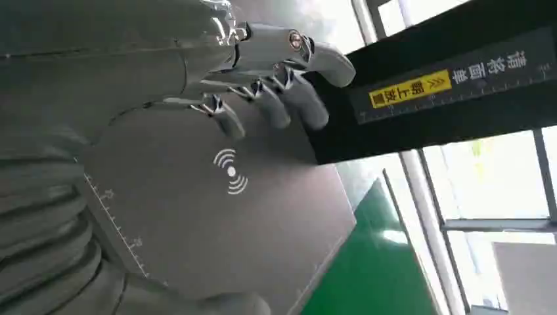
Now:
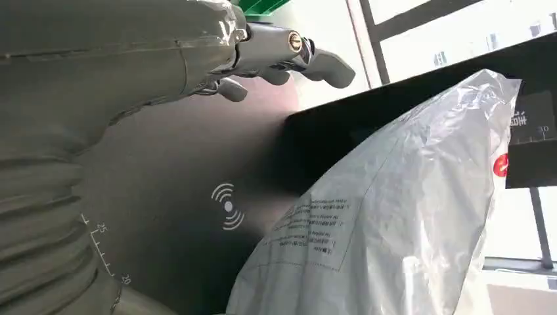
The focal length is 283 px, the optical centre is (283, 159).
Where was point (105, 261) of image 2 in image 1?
[117, 224]
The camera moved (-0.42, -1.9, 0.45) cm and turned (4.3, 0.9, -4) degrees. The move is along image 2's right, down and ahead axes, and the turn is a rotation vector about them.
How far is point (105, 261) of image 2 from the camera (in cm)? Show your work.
In image 1: (117, 224)
Lens distortion: small
With the camera's turn undone = (117, 224) rotated by (-4.3, -0.9, 4) degrees = (103, 235)
Shift in y = 235 − 261 = -26 px
Pixels from centre = 235 − 159 = 76 px
Depth = (focal length × move down − pixels from centre × move ahead) / shift = (283 × (-1.9) − 76 × 0.45) / (-26) = (-537.7 − 34.2) / (-26) = -571.9 / (-26) = 22.0 cm
